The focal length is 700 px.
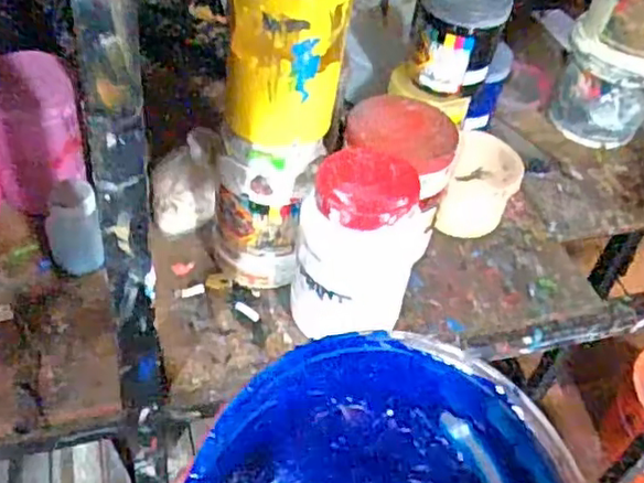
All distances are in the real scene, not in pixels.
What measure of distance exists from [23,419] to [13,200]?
23.6cm

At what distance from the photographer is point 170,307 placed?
638mm

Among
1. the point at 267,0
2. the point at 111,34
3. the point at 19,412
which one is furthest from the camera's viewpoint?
the point at 19,412

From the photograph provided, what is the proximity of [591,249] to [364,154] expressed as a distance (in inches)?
12.50

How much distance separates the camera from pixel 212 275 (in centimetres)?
66.7

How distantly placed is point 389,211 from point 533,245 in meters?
0.281

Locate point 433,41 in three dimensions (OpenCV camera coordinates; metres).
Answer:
(0.111, -0.198, 0.695)

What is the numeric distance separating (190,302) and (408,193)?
231mm

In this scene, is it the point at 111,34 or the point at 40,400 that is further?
the point at 40,400

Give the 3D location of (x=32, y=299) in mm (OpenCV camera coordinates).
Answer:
(-258, 51, 618)

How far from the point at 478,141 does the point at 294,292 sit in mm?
263

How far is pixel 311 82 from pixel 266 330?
22.9cm

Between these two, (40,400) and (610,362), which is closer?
(40,400)

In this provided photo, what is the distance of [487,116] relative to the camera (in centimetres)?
83.5

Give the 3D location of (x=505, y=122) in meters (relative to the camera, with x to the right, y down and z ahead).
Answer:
(0.230, -0.149, 0.890)

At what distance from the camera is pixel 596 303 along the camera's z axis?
0.721 metres

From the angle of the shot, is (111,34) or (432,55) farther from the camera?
(432,55)

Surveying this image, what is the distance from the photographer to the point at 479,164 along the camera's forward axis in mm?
709

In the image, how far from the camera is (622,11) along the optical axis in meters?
0.767

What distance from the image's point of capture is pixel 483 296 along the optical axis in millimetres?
694

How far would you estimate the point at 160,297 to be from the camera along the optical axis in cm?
64.7

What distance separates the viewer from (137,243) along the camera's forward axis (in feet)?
1.407

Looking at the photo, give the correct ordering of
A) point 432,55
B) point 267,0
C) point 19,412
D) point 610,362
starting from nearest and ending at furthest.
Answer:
1. point 267,0
2. point 19,412
3. point 432,55
4. point 610,362
